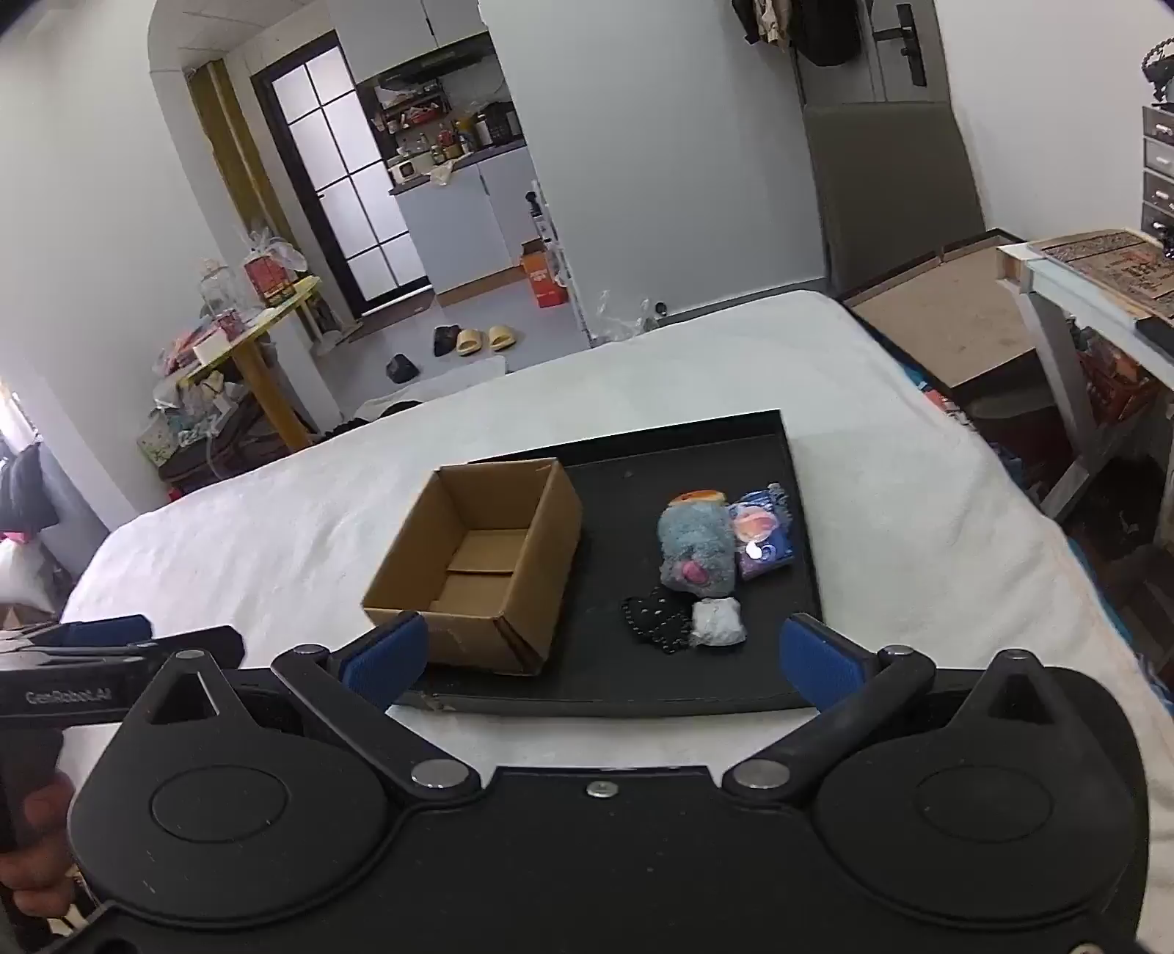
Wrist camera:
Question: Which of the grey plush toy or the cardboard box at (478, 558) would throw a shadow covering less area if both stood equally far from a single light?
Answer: The grey plush toy.

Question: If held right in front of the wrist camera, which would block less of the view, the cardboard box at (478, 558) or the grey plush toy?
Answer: The grey plush toy.

